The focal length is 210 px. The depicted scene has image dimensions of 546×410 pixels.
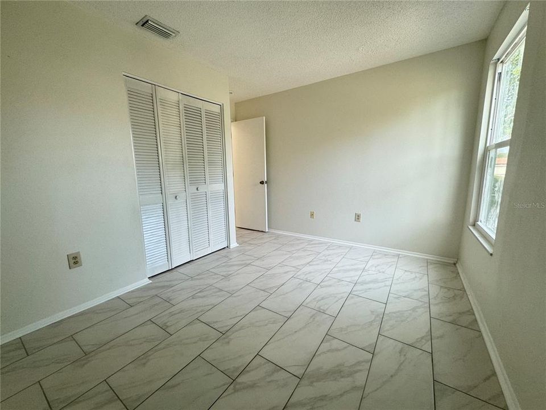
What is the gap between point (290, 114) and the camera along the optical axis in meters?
3.39

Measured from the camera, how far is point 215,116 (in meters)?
2.78

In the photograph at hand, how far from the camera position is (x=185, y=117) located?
2.44 m

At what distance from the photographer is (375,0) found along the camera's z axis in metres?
1.60

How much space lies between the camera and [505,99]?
70.7 inches

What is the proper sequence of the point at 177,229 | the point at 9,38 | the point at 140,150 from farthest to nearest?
the point at 177,229
the point at 140,150
the point at 9,38

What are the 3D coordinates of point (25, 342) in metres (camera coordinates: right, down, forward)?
(-1.68, 0.93, 1.45)

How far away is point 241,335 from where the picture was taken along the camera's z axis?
1.48m

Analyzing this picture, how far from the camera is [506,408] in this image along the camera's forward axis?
39.4 inches

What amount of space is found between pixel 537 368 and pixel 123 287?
274 centimetres

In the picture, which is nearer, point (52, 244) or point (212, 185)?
point (52, 244)

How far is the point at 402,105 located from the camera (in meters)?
2.57

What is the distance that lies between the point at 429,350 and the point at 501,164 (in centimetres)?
157

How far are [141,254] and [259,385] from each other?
1.68 metres

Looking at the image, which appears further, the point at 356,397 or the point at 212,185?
the point at 212,185

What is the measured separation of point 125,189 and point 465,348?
2840 mm

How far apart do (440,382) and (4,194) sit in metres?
2.82

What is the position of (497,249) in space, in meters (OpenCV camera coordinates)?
(1.45, 0.29, 1.38)

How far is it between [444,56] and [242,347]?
3355mm

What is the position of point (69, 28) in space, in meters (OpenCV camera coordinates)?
(-1.52, -1.32, 1.60)

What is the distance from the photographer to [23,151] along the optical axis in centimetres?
145

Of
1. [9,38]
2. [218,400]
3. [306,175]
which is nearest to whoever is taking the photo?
[218,400]

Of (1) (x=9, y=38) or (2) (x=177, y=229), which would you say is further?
(2) (x=177, y=229)
